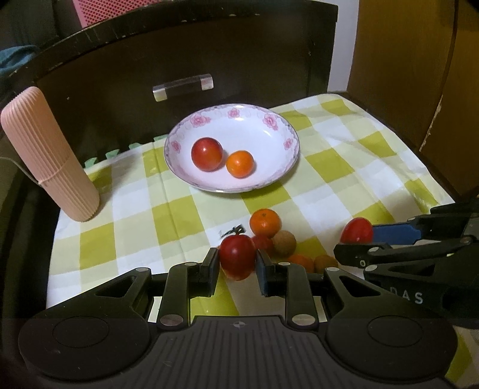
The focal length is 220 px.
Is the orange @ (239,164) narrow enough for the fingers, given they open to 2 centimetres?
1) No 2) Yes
1) No
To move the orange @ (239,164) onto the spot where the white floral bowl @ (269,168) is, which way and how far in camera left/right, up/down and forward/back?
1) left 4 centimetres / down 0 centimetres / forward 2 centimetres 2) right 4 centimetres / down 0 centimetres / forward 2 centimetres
2) right 4 centimetres / down 0 centimetres / forward 2 centimetres
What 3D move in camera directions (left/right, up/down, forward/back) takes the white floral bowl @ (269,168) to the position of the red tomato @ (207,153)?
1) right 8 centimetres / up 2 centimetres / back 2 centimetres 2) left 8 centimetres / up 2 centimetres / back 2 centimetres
2) left 8 centimetres / up 2 centimetres / back 2 centimetres
